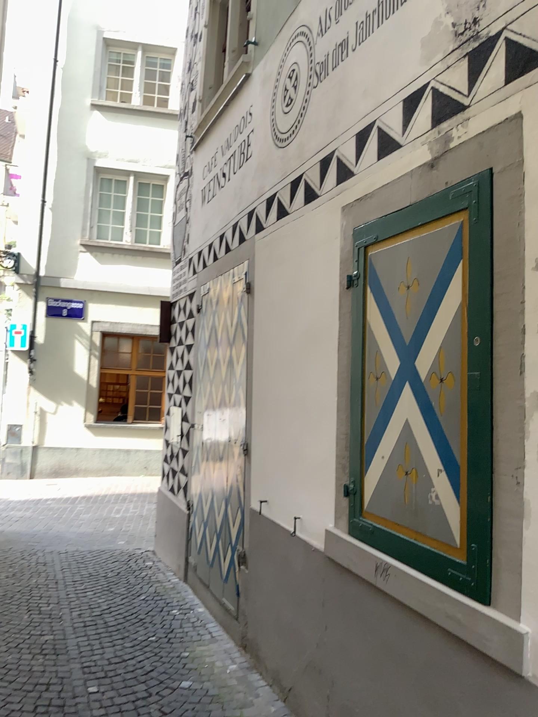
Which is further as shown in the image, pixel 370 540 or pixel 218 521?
pixel 218 521

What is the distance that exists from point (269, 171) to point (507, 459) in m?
2.83

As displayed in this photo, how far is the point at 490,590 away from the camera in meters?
2.04

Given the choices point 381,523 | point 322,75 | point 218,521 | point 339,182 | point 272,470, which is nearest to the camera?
point 381,523

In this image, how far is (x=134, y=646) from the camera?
4039 millimetres

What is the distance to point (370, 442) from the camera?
9.24ft

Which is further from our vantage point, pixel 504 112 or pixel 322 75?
pixel 322 75

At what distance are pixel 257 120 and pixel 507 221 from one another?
2.95 meters

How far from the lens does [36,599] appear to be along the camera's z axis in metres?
4.82

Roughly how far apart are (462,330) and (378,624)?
1369mm

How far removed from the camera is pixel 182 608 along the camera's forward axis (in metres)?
4.77

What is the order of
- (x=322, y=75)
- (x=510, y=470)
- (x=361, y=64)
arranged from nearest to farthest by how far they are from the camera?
(x=510, y=470), (x=361, y=64), (x=322, y=75)

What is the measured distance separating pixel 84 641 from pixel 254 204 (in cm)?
330

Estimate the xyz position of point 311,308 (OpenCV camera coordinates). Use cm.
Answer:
(25, -25, 348)

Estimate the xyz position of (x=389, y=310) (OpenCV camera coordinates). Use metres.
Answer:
(0.55, -0.18, 2.70)

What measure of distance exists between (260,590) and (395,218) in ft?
8.67

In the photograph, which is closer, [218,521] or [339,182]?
[339,182]

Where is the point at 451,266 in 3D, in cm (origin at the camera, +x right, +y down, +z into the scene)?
(71, -33, 231)

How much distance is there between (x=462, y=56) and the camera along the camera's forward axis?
7.40 ft

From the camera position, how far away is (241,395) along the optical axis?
4570 millimetres

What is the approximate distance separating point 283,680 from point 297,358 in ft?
6.33

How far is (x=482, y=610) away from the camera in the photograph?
79.6 inches

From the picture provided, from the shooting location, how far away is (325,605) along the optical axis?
311 centimetres
